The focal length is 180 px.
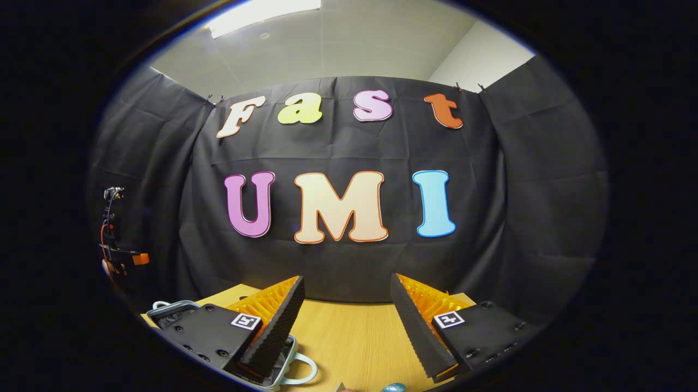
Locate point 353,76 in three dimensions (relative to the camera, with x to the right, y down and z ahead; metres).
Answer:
(0.028, -0.839, 0.797)

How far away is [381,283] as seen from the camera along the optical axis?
63.0 centimetres

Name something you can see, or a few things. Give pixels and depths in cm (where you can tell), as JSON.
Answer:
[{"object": "wooden table", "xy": [349, 332], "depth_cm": 43.9}, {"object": "suitcase", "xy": [174, 311]}]

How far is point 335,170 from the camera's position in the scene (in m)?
0.70

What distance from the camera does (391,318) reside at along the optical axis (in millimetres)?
517

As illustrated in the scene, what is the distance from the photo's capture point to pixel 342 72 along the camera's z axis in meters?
1.70

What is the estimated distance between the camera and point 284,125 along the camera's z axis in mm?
747

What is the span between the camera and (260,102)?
31.00 inches

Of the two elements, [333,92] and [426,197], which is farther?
[333,92]

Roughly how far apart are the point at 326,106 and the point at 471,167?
79.3 centimetres

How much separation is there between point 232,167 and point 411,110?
3.133 feet

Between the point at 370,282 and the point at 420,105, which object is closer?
the point at 370,282

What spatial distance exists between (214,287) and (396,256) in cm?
101.1

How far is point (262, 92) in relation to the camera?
0.81 m

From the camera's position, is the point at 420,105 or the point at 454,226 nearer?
the point at 454,226

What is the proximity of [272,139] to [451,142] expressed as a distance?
86.7 cm

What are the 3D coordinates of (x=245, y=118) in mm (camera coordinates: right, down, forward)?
(-591, -527, 768)

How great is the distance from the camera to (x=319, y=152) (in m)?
0.72
